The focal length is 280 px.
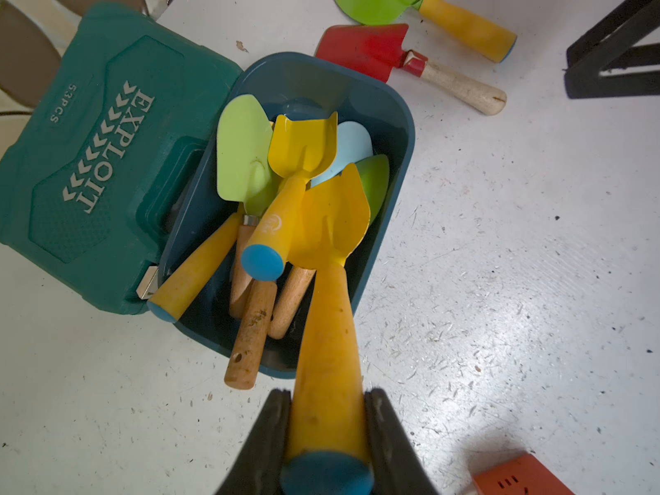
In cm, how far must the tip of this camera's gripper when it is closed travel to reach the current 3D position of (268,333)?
17.3

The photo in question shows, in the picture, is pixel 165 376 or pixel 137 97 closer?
pixel 137 97

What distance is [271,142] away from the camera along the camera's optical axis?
0.839ft

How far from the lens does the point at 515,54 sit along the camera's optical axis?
0.303m

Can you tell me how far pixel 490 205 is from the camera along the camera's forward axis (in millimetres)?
286

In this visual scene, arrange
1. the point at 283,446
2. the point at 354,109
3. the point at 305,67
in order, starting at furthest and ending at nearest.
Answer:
the point at 354,109
the point at 305,67
the point at 283,446

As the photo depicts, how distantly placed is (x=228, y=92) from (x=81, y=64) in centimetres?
14.9

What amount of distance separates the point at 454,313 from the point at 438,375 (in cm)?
5.9

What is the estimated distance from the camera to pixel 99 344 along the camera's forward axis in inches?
11.48

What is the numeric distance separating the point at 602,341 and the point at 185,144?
1.426 ft

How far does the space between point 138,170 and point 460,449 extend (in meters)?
0.386

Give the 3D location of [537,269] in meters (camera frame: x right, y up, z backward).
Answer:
(0.206, -0.021, -0.276)

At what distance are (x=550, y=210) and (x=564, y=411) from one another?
180mm

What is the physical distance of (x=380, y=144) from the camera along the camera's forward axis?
28.4cm

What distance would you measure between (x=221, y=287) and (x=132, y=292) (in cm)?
7.5

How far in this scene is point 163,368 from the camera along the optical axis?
285 mm

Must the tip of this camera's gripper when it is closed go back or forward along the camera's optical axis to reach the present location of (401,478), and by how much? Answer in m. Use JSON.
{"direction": "back", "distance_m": 0.042}

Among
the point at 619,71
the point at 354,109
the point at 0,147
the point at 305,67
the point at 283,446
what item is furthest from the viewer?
the point at 0,147

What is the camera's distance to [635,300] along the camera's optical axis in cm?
26.9

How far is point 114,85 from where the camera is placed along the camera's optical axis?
0.259 meters

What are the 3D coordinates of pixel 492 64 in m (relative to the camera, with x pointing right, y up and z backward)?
(0.177, 0.188, -0.303)

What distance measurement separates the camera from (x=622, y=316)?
0.268m

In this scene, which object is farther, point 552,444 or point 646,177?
point 646,177

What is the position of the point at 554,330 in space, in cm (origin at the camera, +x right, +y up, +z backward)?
(21.8, -7.5, -27.0)

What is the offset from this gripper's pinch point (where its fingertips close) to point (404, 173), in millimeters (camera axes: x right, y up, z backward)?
(61, 107, -132)

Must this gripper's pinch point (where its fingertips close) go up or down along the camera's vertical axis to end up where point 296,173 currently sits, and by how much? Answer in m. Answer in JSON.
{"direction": "up", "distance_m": 0.112}
